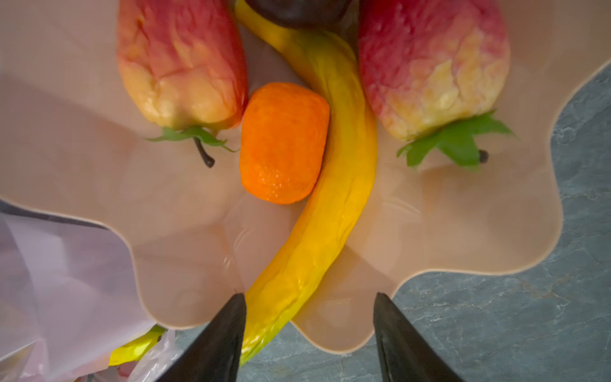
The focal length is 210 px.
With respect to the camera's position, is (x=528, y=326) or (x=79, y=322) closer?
(x=79, y=322)

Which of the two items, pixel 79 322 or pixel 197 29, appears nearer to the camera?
pixel 197 29

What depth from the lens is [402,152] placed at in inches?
4.36

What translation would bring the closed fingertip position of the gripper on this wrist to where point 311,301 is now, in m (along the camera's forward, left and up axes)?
(0.030, -0.003, -0.013)

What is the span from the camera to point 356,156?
10.8 cm

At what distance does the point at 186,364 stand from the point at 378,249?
103 millimetres

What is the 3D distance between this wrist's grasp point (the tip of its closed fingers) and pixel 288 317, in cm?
2.2

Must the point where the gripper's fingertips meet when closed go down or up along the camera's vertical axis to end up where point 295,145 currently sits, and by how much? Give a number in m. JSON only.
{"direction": "up", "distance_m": 0.067}

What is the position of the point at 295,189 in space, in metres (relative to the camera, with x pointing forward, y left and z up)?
(0.102, 0.006, -0.002)

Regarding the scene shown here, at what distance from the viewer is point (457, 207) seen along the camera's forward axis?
0.364ft

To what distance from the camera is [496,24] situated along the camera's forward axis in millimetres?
73

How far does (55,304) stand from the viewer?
0.441ft

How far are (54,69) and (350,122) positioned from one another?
137 millimetres

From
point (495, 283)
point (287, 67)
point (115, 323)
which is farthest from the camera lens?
point (495, 283)

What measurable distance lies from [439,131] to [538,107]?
40mm

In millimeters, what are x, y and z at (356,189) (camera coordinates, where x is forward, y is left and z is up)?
(109, -24, -3)

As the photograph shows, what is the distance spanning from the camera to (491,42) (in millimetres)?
73

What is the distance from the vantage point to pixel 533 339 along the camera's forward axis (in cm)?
19.8

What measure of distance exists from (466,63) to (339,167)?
6.1cm

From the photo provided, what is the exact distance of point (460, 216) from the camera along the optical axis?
0.109 m

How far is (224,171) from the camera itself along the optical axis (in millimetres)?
138

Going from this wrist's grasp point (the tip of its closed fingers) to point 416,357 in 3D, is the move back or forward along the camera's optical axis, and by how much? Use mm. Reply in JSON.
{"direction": "back", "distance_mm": 33}

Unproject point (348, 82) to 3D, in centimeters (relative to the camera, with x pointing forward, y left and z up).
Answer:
(10.3, -1.9, 4.6)

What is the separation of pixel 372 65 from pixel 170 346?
24.3 centimetres

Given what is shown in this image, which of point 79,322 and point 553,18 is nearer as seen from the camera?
point 553,18

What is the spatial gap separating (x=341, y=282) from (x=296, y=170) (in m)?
0.071

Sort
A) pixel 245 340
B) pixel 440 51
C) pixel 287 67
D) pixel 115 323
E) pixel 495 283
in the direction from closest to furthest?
pixel 440 51 → pixel 245 340 → pixel 287 67 → pixel 115 323 → pixel 495 283
